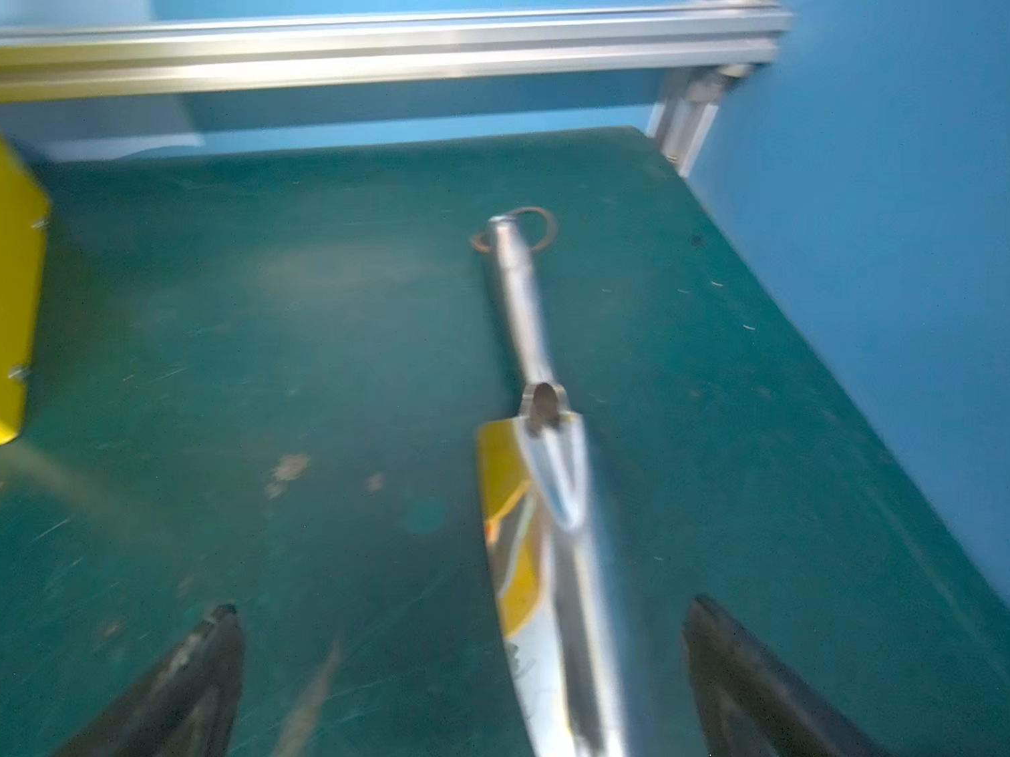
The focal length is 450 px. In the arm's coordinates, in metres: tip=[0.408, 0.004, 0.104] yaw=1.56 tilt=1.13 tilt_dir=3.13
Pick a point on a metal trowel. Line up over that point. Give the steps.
Metal trowel: pixel (551, 499)
Going straight down, the gripper lands at: (446, 675)
Gap right in the picture ≈ 0.044 m
Gap up in the picture ≈ 0.056 m
Picture right, in the arm's axes = (cos(yaw), sin(yaw)) = (cos(1.56), sin(1.56)) = (0.011, 1.000)
Picture up, in the arm's axes = (-sin(yaw), cos(yaw)) = (-1.000, 0.011)
Move = gap right × picture right + gap up × picture up = 0.044 × (0.011, 1.000) + 0.056 × (-1.000, 0.011) = (-0.056, 0.045) m
New position = tip + move = (0.408, 0.004) + (-0.056, 0.045) = (0.352, 0.049) m
Distance to move = √((-0.056)² + 0.045²) = 0.072 m
Lined up to begin with (within 0.02 m)? 0.072 ≥ 0.02, so no
